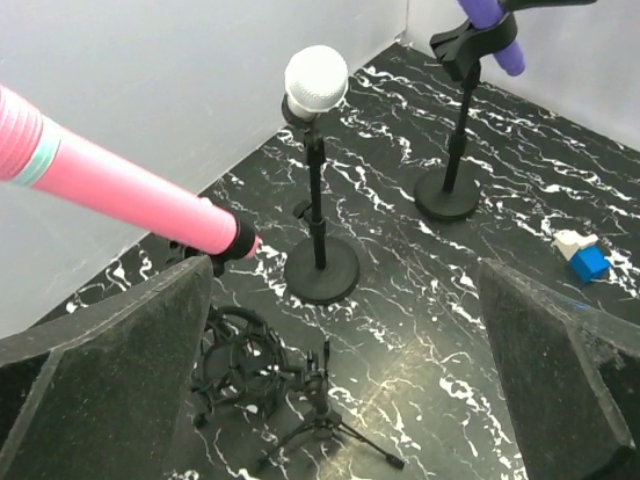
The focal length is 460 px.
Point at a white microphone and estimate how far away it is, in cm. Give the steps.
Pixel: (315, 75)
Edge pixels: (314, 117), (317, 45)
Span in pixels = sqrt((317 - 314)**2 + (117 - 45)**2) = 72 px
True span ~ 5.7 cm
Distance = focal length * true span / span in pixels = 460 * 5.7 / 72 = 36.4 cm
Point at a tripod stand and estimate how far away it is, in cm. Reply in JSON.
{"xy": [446, 193], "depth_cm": 76.5}
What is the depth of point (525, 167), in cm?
81.0
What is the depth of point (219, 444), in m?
0.563
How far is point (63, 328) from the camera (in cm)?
8.6
